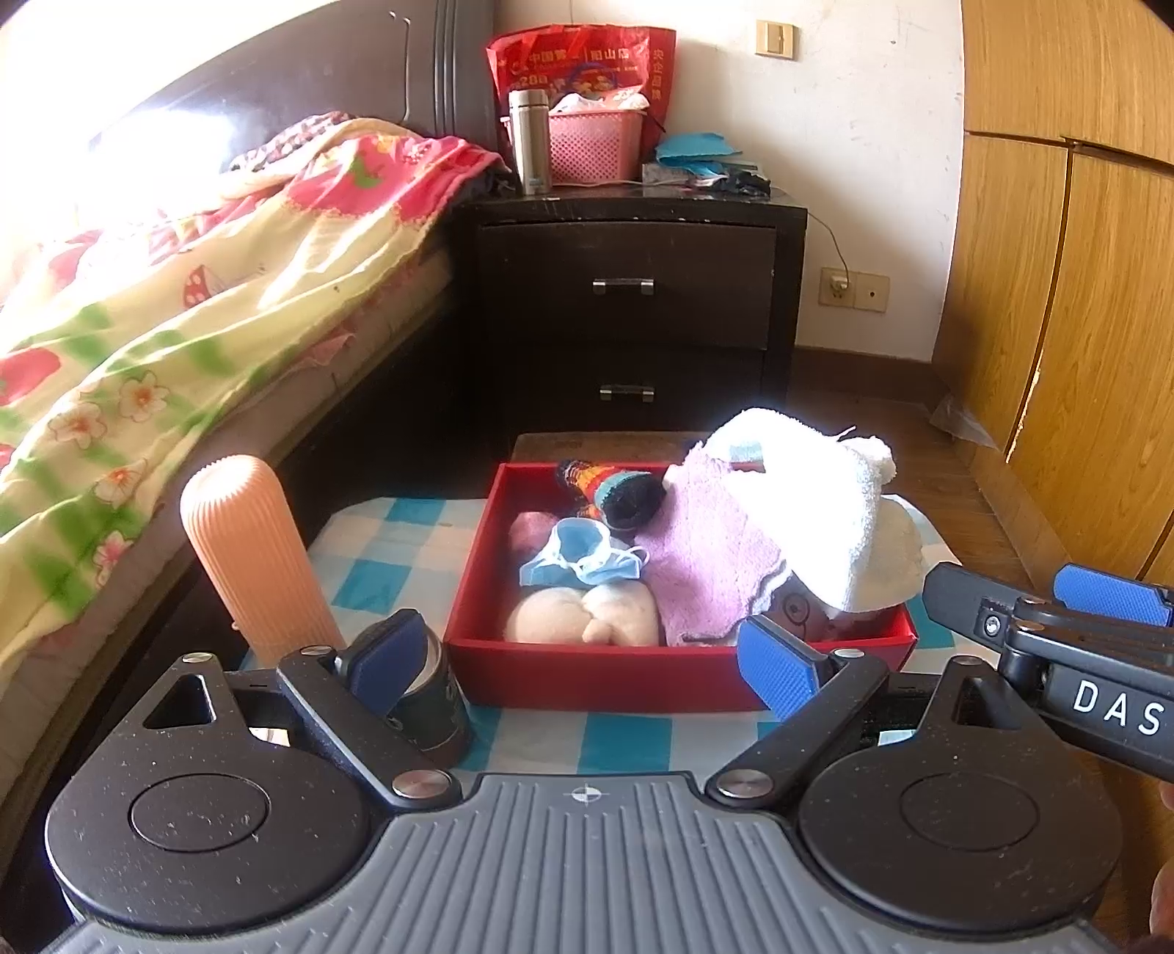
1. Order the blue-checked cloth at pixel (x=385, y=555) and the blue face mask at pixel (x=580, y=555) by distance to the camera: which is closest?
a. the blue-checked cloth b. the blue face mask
b.
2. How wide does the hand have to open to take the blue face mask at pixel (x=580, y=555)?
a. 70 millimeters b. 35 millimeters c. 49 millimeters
a.
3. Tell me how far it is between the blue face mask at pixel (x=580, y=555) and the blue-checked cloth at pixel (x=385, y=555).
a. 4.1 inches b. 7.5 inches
b.
